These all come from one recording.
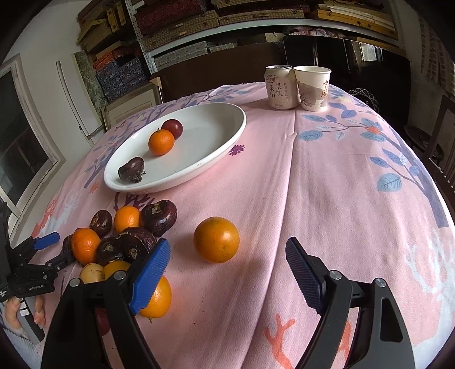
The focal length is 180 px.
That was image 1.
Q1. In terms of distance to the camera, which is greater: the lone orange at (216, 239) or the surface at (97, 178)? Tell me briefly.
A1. The surface at (97, 178).

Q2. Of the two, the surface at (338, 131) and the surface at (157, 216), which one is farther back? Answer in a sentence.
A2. The surface at (338, 131) is deeper.

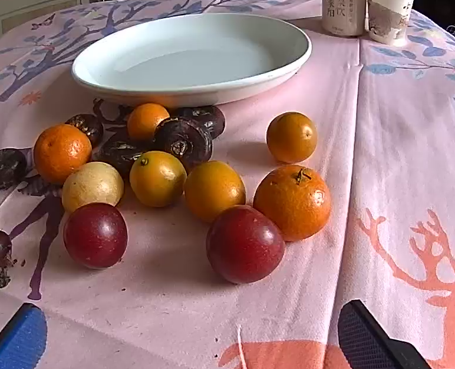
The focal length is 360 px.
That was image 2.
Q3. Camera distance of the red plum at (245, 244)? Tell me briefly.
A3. Depth: 175 mm.

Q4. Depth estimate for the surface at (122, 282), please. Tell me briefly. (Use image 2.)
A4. 196 mm from the camera.

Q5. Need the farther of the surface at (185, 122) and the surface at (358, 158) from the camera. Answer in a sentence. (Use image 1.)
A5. It's the surface at (185, 122).

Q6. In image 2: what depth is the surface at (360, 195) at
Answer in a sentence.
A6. It's 236 mm away.

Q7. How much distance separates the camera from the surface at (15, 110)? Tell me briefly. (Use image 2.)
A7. 370 mm or so.

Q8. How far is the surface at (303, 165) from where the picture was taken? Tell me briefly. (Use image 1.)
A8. Maybe 192 mm.

